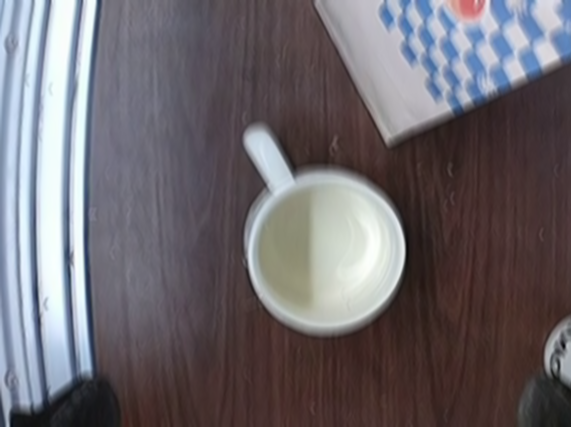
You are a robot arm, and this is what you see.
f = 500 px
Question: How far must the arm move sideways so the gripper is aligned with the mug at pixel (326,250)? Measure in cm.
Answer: Right: 0.8 cm

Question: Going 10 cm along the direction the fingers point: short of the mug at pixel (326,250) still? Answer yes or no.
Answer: Yes

